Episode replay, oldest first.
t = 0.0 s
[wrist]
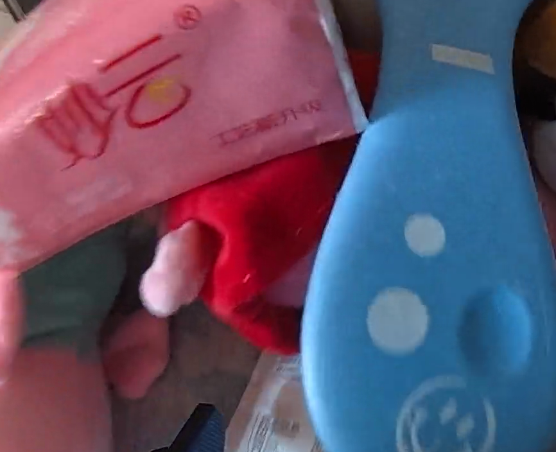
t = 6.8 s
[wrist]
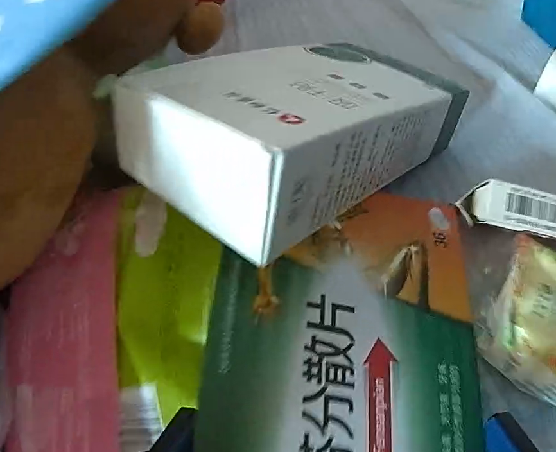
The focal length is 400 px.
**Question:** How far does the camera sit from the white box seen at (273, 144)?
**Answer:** about 3.6 inches

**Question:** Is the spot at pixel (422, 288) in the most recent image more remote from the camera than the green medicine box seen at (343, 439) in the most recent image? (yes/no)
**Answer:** yes

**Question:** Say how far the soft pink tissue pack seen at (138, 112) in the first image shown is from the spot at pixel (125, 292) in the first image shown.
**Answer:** about 5.0 inches

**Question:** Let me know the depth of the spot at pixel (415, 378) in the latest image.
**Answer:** about 4.0 inches

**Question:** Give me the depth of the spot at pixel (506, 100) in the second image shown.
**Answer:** about 8.3 inches

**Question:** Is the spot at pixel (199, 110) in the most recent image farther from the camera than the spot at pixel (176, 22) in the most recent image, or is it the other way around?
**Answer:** the spot at pixel (176, 22) in the most recent image

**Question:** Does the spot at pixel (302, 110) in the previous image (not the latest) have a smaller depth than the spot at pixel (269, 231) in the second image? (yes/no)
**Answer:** yes

